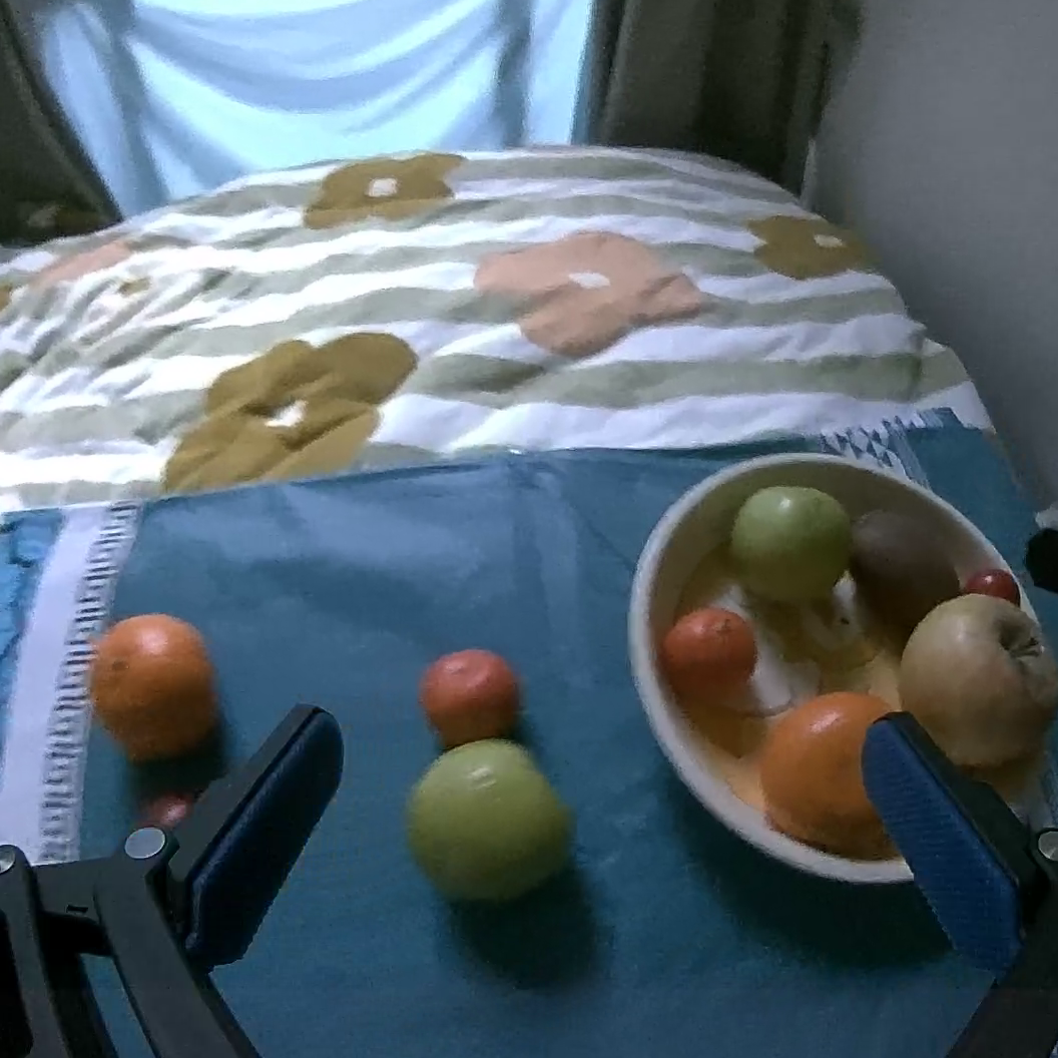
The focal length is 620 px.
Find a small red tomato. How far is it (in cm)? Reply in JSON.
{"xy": [467, 689], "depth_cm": 21.2}
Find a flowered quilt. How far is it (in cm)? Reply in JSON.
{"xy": [300, 323], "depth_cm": 67.0}
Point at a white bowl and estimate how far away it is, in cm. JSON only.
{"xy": [695, 526], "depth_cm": 26.9}
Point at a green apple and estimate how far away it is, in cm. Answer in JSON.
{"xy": [489, 830], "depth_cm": 16.8}
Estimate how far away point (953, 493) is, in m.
0.33
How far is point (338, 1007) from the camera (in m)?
0.16
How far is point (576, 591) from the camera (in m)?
0.28
